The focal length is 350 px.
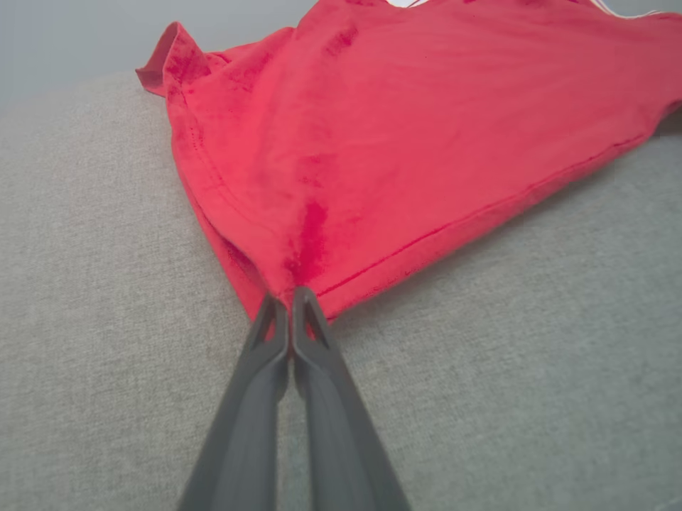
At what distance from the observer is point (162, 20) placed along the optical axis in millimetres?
528

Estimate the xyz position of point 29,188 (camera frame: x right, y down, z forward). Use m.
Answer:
(-0.193, -0.042, 0.192)

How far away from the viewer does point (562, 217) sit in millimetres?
174

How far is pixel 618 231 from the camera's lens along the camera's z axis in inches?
6.75

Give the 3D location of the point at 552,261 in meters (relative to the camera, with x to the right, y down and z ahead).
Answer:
(0.090, 0.003, 0.162)

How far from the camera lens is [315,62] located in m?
0.222

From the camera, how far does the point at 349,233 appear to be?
151 millimetres

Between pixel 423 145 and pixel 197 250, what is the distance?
0.126 meters

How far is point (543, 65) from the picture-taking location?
0.239 metres

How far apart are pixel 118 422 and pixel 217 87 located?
0.630ft

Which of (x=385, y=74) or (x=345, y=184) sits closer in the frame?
(x=345, y=184)

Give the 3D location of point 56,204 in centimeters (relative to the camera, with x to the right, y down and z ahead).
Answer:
(-16.2, -2.9, 17.9)

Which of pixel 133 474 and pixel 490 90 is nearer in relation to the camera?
pixel 133 474

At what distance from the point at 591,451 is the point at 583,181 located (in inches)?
4.87

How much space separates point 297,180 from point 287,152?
2.1 centimetres

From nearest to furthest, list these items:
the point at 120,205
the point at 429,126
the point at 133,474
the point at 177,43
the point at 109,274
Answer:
the point at 133,474 → the point at 109,274 → the point at 120,205 → the point at 429,126 → the point at 177,43

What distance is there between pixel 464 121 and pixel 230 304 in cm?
16.0

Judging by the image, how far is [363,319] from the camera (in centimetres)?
14.3

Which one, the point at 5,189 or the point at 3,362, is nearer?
the point at 3,362

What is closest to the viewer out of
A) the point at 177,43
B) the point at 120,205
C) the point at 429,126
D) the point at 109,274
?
the point at 109,274

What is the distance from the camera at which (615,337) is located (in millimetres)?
145

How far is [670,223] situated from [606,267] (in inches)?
1.87

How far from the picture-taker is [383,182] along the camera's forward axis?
17.1 cm
